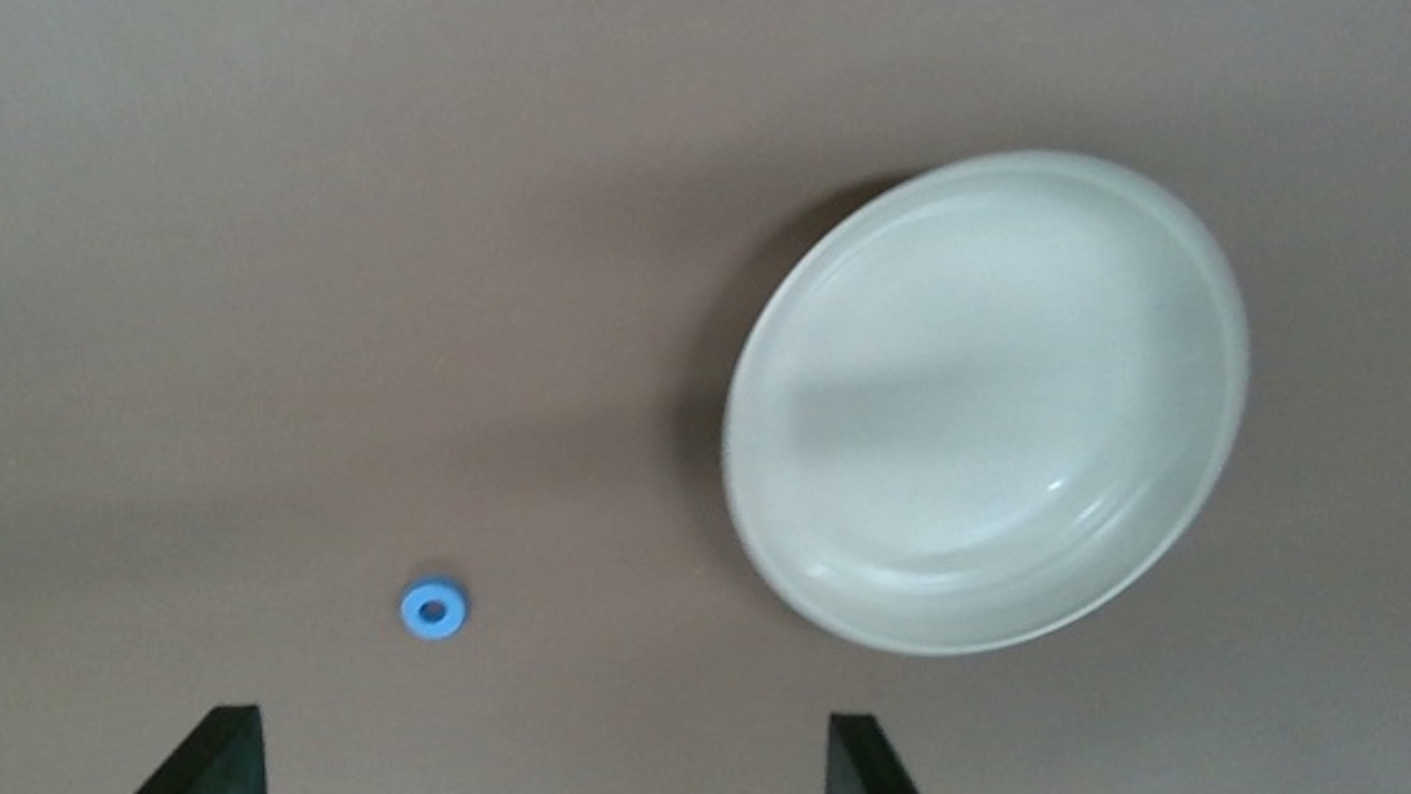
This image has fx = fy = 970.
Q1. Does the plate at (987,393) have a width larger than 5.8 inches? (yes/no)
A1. yes

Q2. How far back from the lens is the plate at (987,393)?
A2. 14.8 inches

